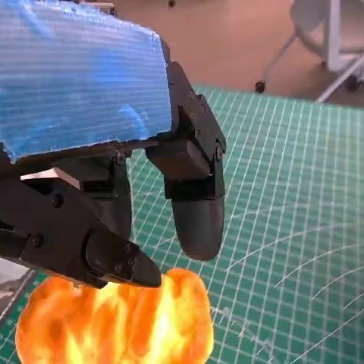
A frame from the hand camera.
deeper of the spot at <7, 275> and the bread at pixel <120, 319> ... the spot at <7, 275>
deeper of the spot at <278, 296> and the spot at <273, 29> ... the spot at <273, 29>
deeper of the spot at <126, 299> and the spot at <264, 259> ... the spot at <264, 259>
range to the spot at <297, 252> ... 22.8 cm
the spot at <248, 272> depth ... 22.0 cm
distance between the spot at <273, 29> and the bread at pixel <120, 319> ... 207.8 cm
